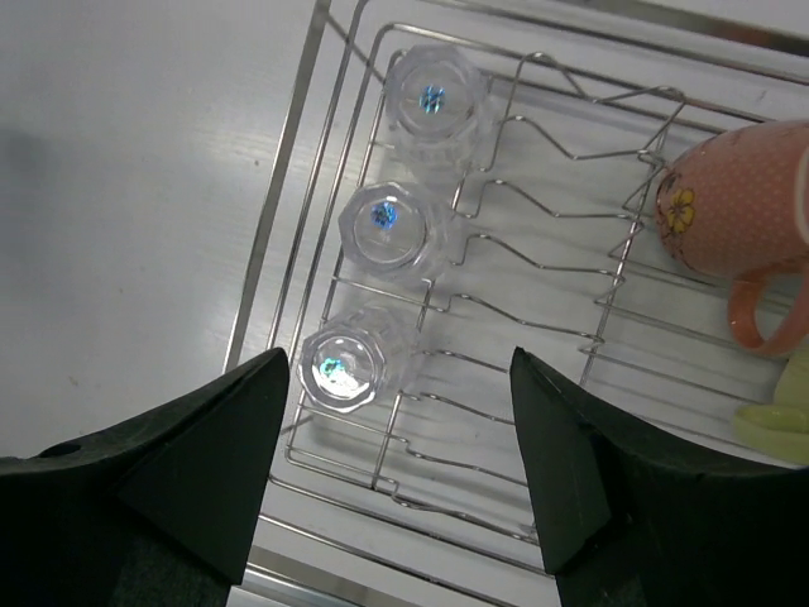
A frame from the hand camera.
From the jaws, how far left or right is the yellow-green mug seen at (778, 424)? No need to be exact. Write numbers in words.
Eight inches right
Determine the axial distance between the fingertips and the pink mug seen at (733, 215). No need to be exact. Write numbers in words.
Four inches
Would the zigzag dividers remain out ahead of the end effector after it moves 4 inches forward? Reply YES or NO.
YES
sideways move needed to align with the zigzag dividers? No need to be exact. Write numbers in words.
Four inches right
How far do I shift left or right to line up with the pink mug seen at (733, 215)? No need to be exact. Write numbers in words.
Six inches right
